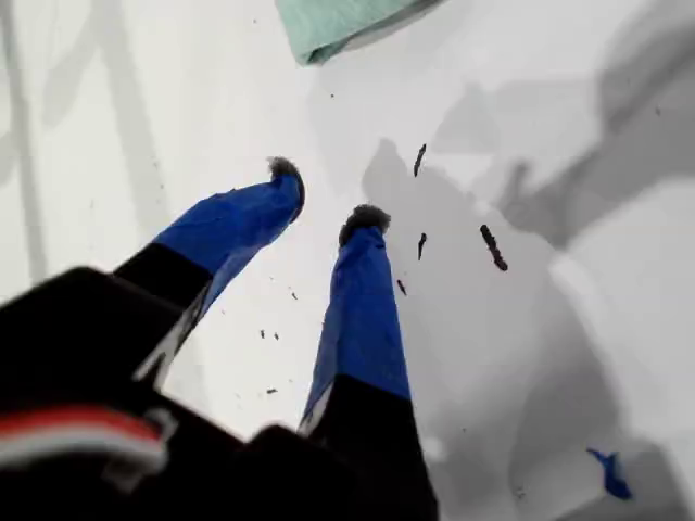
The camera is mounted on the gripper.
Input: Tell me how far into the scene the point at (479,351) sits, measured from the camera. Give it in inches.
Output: From the lens, the point at (479,351) is about 6.9 inches away.
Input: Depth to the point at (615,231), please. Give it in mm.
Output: Measured from the camera, the point at (615,231) is 144 millimetres away.
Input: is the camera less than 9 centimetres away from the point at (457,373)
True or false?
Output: false
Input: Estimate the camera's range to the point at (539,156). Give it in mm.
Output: Looking through the camera, the point at (539,156) is about 153 millimetres away.
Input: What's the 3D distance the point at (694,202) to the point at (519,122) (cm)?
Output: Going straight from the point at (694,202) to the point at (519,122) covers 5.0 centimetres.
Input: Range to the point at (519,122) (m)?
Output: Looking through the camera, the point at (519,122) is about 0.155 metres away.
